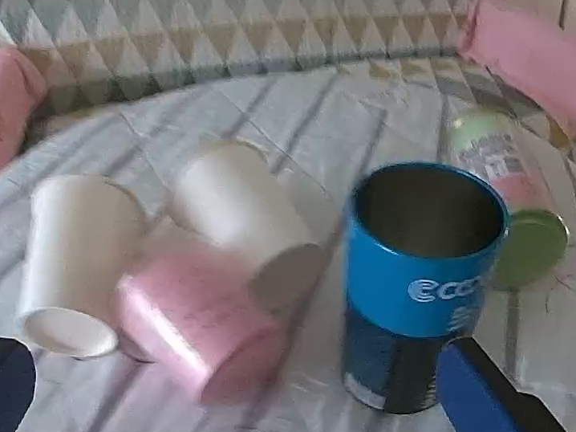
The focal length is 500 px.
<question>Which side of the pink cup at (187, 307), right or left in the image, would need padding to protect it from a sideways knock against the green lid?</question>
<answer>right</answer>
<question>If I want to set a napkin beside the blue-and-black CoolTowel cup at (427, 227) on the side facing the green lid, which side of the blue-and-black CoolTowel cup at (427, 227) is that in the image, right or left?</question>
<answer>right</answer>
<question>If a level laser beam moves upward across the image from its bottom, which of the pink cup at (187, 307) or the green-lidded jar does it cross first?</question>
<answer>the pink cup</answer>
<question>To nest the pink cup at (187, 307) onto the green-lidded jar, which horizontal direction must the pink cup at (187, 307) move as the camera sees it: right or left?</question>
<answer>right</answer>
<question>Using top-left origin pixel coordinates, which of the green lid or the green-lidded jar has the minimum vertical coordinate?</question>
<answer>the green-lidded jar</answer>
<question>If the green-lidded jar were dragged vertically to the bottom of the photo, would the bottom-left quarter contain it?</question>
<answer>no</answer>
